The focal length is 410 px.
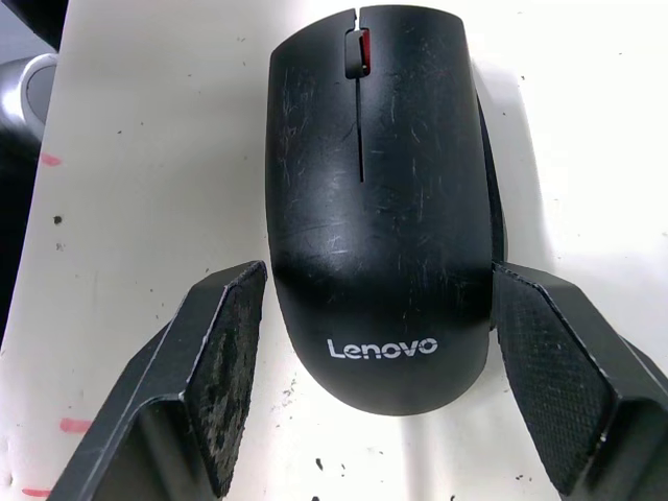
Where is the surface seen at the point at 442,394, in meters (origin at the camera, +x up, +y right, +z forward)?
(-0.037, 0.027, 0.102)

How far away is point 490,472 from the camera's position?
11.2cm

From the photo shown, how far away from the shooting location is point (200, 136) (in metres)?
0.146

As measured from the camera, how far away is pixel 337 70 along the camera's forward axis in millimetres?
107

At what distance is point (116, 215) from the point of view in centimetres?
14.4

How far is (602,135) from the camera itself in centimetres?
12.8

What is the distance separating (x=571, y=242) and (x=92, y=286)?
0.511 feet

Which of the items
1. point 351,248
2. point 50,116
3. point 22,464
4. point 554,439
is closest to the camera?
point 554,439

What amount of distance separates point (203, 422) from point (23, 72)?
32.9cm

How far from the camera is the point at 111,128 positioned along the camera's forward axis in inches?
6.02

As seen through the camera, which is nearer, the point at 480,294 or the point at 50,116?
the point at 480,294

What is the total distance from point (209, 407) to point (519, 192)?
10.9cm

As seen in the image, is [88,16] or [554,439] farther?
[88,16]

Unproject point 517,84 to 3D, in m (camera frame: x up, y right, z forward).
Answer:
(0.054, 0.061, 0.136)

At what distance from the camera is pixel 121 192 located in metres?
0.146

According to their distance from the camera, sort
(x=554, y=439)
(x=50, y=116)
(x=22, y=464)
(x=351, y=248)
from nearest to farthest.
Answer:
(x=554, y=439), (x=351, y=248), (x=22, y=464), (x=50, y=116)

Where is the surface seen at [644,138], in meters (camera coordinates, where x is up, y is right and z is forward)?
(0.033, 0.097, 0.126)

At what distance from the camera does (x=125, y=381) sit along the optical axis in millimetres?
60

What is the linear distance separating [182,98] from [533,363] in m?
0.142

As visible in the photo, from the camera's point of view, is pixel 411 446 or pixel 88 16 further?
pixel 88 16

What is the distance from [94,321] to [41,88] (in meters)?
0.241

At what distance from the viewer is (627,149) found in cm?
12.6

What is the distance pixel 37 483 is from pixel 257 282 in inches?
4.08
